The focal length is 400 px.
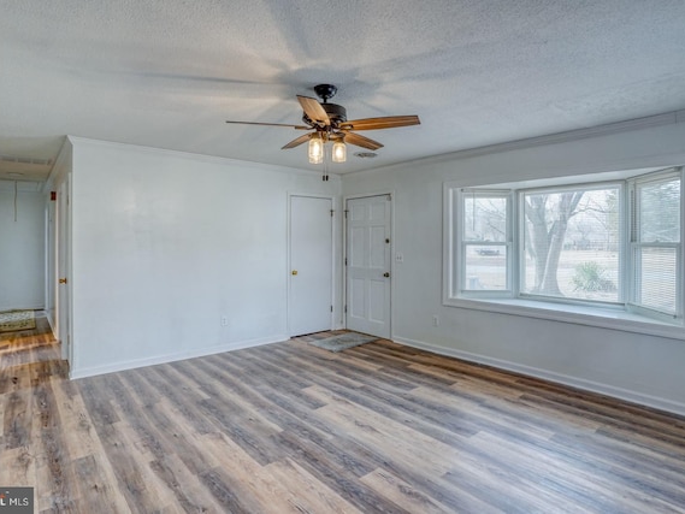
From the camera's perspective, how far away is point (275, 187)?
5.47 meters

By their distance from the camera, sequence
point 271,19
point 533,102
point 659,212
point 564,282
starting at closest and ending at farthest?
point 271,19 < point 533,102 < point 659,212 < point 564,282

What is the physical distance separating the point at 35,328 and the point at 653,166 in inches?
324

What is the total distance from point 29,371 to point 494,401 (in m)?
4.68

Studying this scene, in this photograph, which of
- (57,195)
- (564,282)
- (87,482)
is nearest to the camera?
(87,482)

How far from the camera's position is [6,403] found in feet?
10.9

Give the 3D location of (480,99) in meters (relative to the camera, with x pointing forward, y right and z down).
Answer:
(2.96, 1.01, -1.16)

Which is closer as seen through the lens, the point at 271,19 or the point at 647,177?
the point at 271,19

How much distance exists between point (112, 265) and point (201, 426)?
2.18 meters

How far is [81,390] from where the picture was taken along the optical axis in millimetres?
3646

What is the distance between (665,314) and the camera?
3518mm

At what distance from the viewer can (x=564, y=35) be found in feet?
6.80

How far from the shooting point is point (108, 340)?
13.7 ft

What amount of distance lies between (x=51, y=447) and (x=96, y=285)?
1846 mm

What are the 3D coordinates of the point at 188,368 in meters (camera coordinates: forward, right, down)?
(4.31, -1.67, 1.21)

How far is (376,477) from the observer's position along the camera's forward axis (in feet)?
7.69

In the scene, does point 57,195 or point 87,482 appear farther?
point 57,195

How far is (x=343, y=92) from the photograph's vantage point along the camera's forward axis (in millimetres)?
2768

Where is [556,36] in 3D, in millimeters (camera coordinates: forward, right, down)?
(2085, 1102, -1134)

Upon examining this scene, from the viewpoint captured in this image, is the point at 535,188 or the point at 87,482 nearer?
the point at 87,482

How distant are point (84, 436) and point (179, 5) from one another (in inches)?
110

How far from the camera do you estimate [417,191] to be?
204 inches

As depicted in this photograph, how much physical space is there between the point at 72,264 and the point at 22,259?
5.35m
